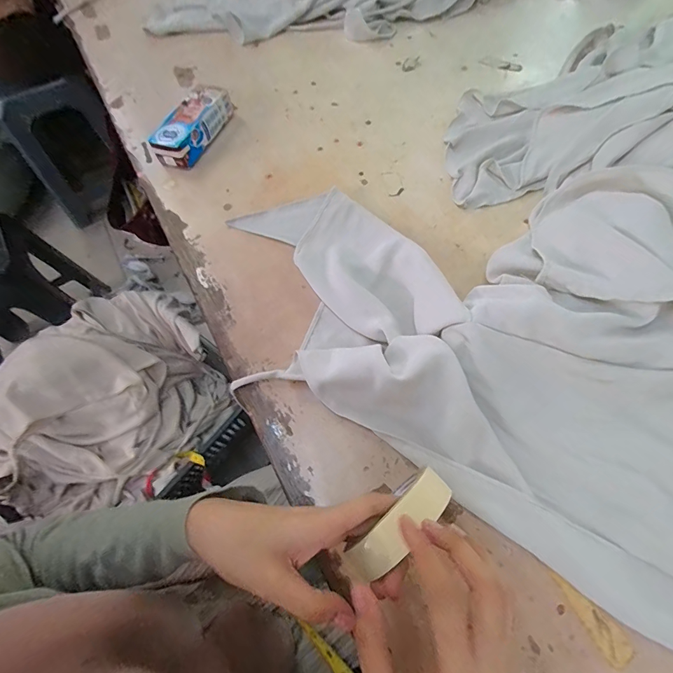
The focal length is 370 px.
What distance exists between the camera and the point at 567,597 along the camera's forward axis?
30.4cm

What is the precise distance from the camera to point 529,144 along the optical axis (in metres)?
0.509

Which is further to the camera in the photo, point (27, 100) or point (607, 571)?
point (27, 100)

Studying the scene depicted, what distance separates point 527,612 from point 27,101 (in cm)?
166.2

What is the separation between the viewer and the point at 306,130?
0.549 meters

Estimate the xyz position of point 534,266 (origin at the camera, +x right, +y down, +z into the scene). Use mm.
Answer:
(207, -74, 389)

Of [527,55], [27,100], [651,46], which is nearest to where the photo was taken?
[651,46]

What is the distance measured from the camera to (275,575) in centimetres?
22.3

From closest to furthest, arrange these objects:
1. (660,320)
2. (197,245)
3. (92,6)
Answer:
(660,320) < (197,245) < (92,6)

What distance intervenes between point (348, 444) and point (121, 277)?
1.417m

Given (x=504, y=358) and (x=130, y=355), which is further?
(x=130, y=355)

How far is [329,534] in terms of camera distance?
232mm

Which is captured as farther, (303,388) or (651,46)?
(651,46)

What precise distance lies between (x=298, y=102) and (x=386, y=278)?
0.352m

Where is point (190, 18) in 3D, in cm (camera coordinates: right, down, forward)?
(-25.9, -56.3, 65.8)

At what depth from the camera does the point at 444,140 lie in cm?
52.9

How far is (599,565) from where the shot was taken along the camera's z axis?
12.20 inches

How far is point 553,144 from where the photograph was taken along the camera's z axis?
0.490 metres

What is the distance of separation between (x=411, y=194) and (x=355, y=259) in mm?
132

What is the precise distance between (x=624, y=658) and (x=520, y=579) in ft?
0.282

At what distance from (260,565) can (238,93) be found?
64.3 cm

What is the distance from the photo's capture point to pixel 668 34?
0.531 m

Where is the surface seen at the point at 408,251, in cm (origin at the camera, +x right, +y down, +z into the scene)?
(8.5, -10.0, 43.8)
